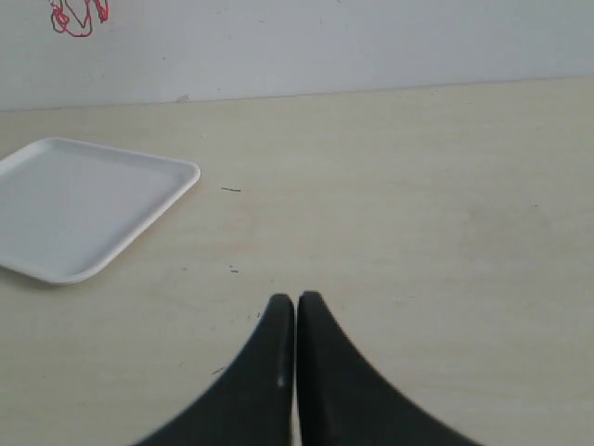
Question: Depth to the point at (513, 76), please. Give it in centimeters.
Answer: about 66.1 cm

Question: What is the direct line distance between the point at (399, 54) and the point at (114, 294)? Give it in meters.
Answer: about 0.490 m

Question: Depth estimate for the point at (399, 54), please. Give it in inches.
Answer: about 25.4 in

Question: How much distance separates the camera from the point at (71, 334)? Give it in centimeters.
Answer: about 34.2 cm

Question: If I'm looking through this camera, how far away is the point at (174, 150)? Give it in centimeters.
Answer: about 56.6 cm

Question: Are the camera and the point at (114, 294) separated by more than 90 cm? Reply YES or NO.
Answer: NO

